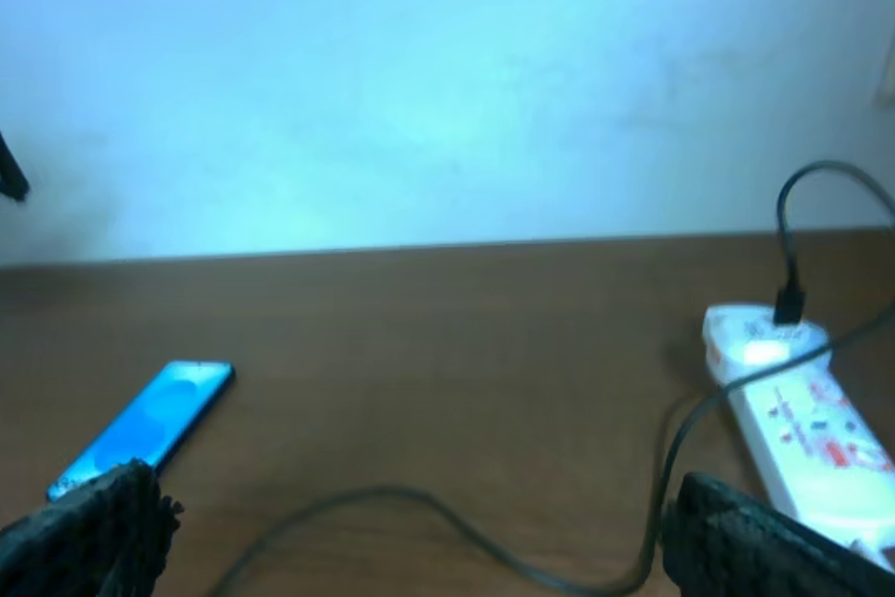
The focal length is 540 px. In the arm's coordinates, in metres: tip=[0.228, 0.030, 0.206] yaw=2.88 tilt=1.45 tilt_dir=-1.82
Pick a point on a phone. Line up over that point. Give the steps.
Phone: pixel (145, 436)
Where the gripper would land: below the image
Offset right in the image: about -0.254 m
Offset up in the image: about 0.246 m
Image right, in the arm's axes = (cos(yaw), sin(yaw)) = (cos(2.88), sin(2.88)) = (-0.966, 0.259)
Image up, in the arm's axes = (-sin(yaw), cos(yaw)) = (-0.259, -0.966)
Move = offset right * image right + offset up * image up = -0.254 * (-0.966, 0.259) + 0.246 * (-0.259, -0.966) = (0.182, -0.303) m
Target = tip + move = (0.228, 0.030) + (0.182, -0.303) = (0.410, -0.273) m
Length of the move = sqrt(0.182^2 + (-0.303)^2) = 0.353 m
Lined up before moving (within 0.02 m)? 0.353 >= 0.02, so no
